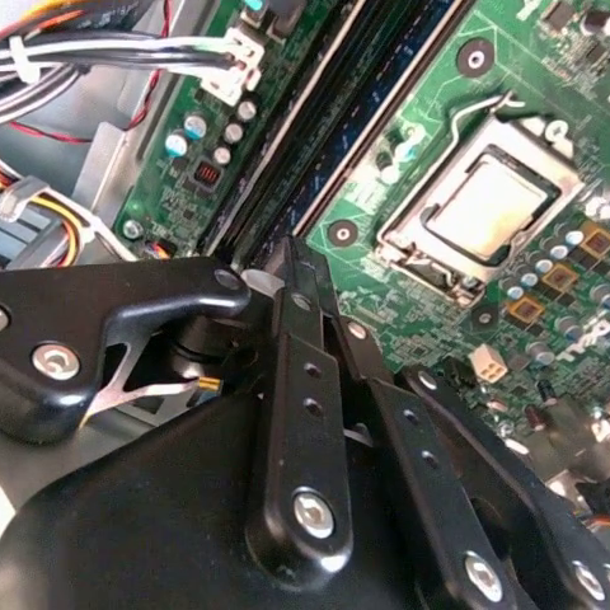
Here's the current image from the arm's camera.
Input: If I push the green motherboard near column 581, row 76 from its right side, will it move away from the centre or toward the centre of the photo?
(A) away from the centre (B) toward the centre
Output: B
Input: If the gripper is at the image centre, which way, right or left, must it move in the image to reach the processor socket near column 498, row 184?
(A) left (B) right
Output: B
